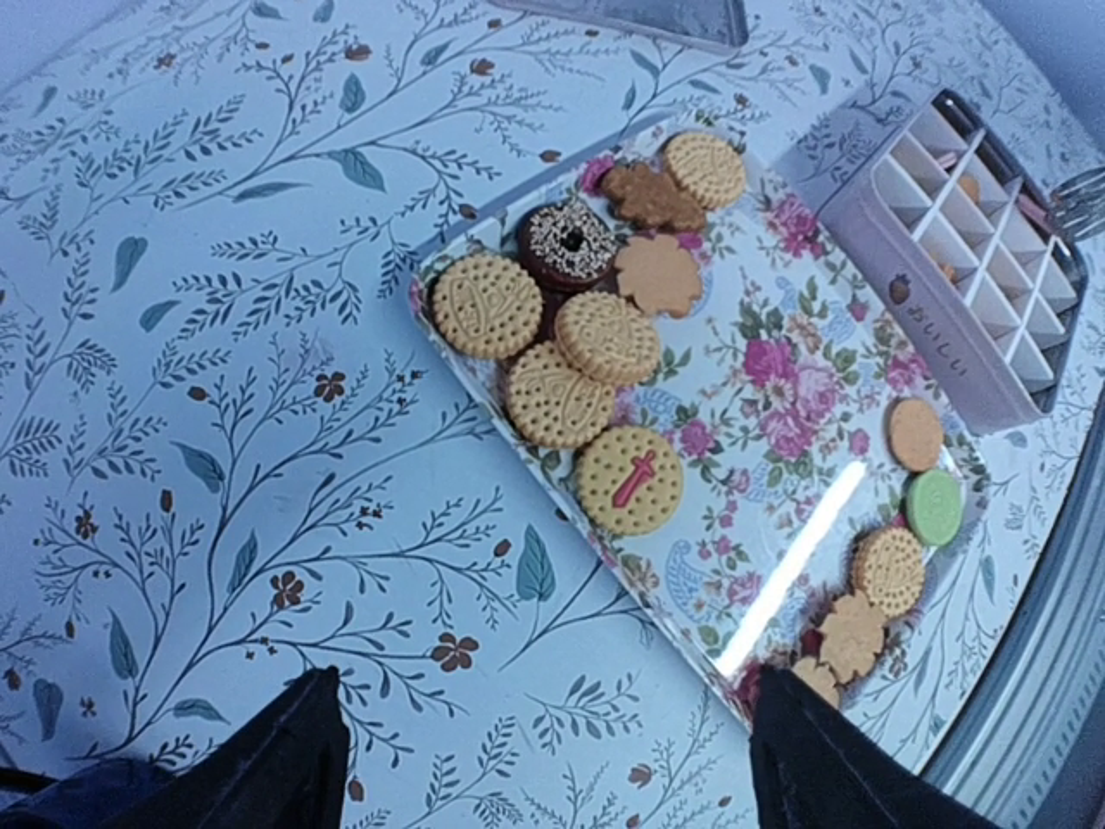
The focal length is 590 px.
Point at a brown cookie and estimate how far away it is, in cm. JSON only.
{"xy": [646, 197], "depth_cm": 28.1}
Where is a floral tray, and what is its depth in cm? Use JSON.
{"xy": [781, 379], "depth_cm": 28.3}
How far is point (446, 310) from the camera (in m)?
0.249
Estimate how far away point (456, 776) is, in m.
0.219
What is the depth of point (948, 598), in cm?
28.0
